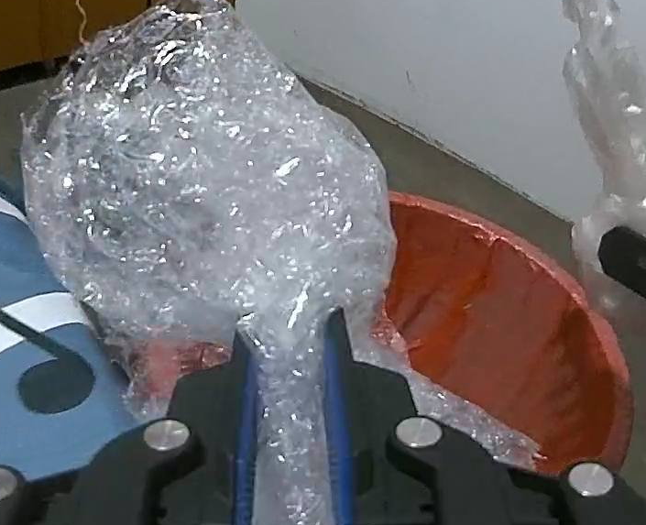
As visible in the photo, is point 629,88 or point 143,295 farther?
point 629,88

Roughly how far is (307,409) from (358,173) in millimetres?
56

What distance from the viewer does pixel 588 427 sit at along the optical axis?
0.294m

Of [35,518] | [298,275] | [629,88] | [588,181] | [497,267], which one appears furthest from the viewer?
[588,181]

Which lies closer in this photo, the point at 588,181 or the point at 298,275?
the point at 298,275

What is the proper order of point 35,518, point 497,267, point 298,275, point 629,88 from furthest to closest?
point 497,267 → point 629,88 → point 298,275 → point 35,518

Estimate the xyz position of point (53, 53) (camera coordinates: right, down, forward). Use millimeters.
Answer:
(-821, -620, 1487)

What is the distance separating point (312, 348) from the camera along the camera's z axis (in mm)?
106

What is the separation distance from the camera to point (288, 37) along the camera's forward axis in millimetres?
1784

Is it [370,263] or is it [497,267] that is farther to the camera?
[497,267]

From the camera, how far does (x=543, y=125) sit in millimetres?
1309

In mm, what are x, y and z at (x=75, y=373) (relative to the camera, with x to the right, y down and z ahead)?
(-112, 53, 238)

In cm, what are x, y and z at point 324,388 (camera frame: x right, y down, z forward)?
(0.0, 2.2, 9.8)

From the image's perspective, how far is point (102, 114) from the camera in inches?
4.64

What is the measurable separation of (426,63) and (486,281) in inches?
47.75

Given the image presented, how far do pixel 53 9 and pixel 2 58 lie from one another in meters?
0.211

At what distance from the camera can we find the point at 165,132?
11.8cm

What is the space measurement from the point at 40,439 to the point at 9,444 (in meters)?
0.014

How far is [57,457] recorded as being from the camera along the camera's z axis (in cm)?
20.4

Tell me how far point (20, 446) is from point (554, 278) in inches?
13.05

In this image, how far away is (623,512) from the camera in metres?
0.061

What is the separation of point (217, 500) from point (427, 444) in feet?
0.097

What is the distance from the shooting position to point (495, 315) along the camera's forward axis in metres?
0.404
